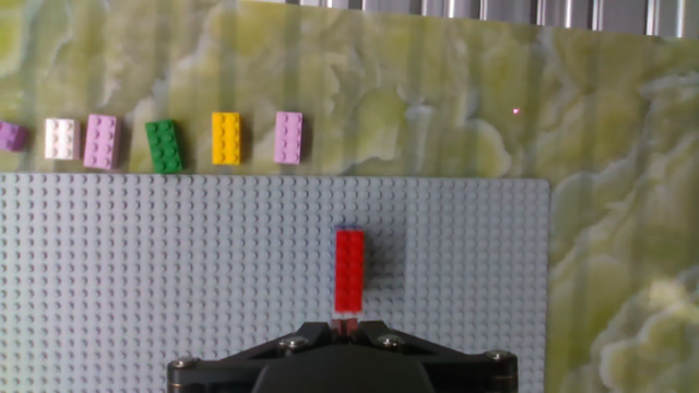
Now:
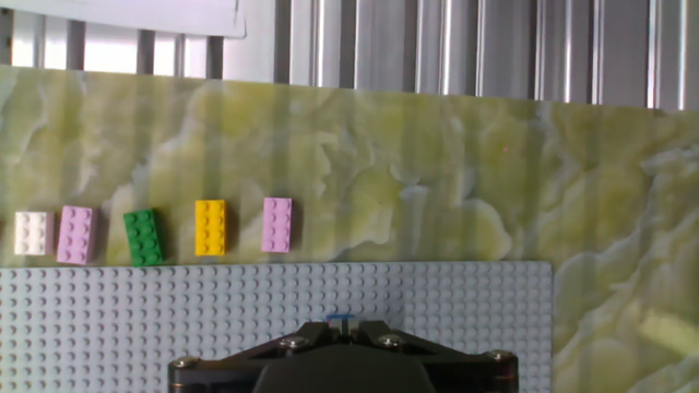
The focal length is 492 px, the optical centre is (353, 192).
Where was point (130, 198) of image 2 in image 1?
[151, 110]
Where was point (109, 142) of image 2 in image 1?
[131, 58]
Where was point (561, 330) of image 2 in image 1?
[558, 245]
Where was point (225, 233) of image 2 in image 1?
[240, 144]
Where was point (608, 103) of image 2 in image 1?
[608, 29]
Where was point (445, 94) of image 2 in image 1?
[450, 17]
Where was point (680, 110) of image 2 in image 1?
[679, 38]
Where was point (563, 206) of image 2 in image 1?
[561, 128]
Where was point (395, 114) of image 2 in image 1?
[402, 35]
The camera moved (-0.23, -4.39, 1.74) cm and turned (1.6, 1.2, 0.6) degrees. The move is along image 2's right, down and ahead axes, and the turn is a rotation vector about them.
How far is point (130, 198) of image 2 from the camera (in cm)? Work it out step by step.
In image 1: (151, 110)
Lens distortion: small
Without the rotation = (151, 110) rotated by (-1.6, -1.2, -0.6) degrees = (139, 126)
Parallax in y = 126 - 198 = -72 px
Pixels from centre = 126 - 192 = -66 px
Depth = (focal length * move down - pixels from centre * move ahead) / parallax = (492 * (-4.39) - (-66) * 1.74) / (-72) = (-2159.88 - (-114.84)) / (-72) = -2045.04 / (-72) = 28.4 cm
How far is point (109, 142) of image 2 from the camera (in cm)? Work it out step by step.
In image 1: (131, 58)
Lens distortion: small
Without the rotation = (131, 58) rotated by (-1.6, -1.2, -0.6) degrees = (119, 74)
Parallax in y = 74 - 142 = -68 px
Pixels from centre = 74 - 192 = -118 px
Depth = (focal length * move down - pixels from centre * move ahead) / parallax = (492 * (-4.39) - (-118) * 1.74) / (-68) = (-2159.88 - (-205.32)) / (-68) = -1954.56 / (-68) = 28.7 cm
